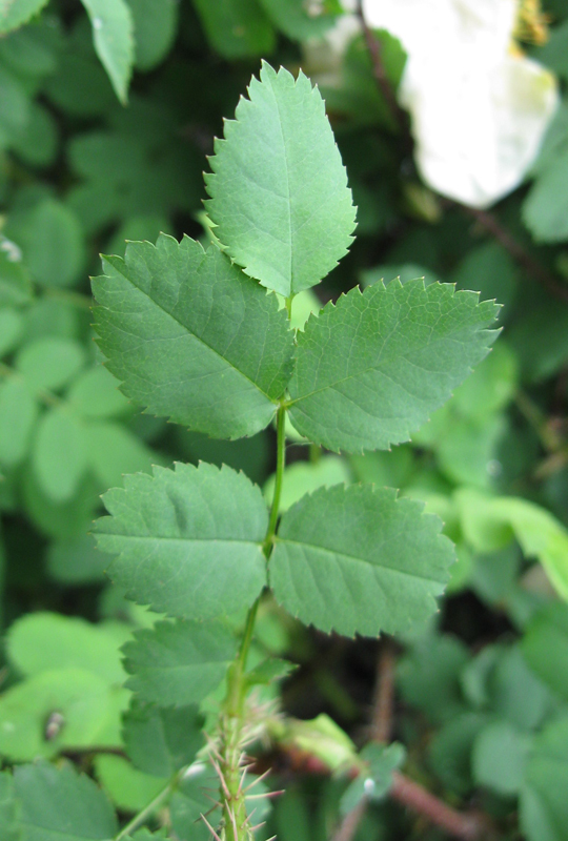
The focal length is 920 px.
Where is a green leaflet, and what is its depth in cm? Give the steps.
Position in the image: (281, 186)
Edges: (268, 64), (289, 293)
Size in pixels = sqrt((289 - 268)^2 + (293 - 64)^2) = 230 px
Physical size ≈ 3.4 cm
Depth = focal length * physical size / size in pixels = 920 * 3.4 / 230 = 13.6 cm
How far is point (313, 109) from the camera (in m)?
0.136
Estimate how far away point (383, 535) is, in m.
0.142
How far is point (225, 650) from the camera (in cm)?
15.3
